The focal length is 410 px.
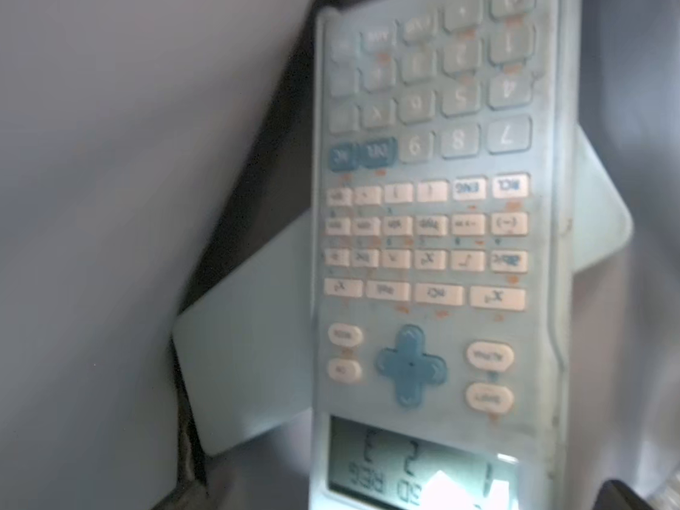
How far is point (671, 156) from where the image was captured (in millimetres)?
134

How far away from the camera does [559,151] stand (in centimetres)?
9.6

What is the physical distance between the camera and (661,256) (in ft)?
0.441

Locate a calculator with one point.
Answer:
[429, 268]

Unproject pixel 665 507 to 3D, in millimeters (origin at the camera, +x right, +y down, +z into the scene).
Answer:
(113, 82, 125)

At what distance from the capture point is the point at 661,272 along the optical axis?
13.4cm

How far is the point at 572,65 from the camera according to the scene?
0.097 meters

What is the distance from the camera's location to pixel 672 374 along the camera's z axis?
5.05 inches

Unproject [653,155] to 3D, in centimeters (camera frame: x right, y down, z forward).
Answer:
(11.7, -3.5, 13.8)

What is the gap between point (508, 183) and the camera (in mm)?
102

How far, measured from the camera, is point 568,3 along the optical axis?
0.098 meters
